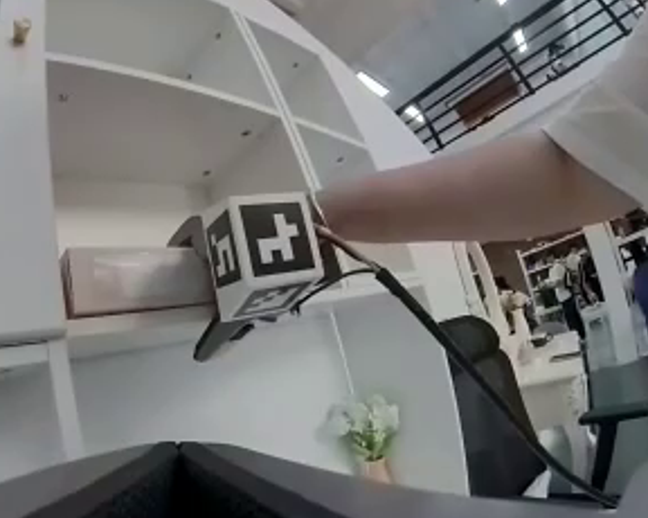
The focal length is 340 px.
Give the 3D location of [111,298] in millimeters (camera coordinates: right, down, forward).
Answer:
(-164, 31, 229)

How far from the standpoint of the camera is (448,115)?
5020 millimetres

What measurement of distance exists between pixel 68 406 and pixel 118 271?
4.57 inches

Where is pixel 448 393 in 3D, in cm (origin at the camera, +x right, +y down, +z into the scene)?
(27.0, 26.7, 71.3)

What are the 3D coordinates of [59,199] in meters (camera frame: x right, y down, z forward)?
(-0.400, -0.103, 0.416)

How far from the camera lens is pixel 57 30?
1.435 ft

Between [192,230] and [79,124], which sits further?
[79,124]

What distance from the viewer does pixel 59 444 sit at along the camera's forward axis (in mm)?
173

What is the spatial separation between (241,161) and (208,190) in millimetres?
112

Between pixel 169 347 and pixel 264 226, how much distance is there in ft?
1.176

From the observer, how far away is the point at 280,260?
0.817 feet

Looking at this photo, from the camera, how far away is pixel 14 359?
0.159 meters

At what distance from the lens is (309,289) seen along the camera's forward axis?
0.280m

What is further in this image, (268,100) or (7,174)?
(268,100)

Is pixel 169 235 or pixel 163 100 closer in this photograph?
pixel 163 100

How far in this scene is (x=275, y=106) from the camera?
22.11 inches

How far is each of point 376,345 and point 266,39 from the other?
736mm

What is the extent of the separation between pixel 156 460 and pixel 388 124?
6.888 feet

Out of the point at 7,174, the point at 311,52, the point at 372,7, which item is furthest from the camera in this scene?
the point at 372,7

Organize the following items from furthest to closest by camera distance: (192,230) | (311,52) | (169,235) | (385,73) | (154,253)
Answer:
(385,73), (311,52), (169,235), (192,230), (154,253)

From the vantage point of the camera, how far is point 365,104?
1.827 m

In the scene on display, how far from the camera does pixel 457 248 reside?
198.1 cm

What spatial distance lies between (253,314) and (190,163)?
0.407 metres
